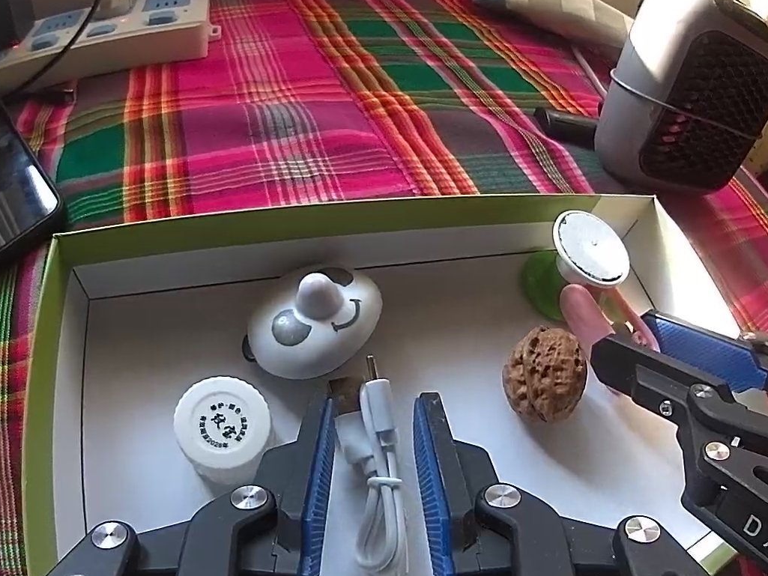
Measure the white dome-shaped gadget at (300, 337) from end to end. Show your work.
True size ≈ 4.1 cm
Endpoints: (273, 374), (351, 270)
Size in the image = √((351 − 273)² + (374 − 270)²) = 130 px
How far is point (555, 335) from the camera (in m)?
0.14
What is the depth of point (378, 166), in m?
0.21
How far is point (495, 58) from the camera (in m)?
0.32
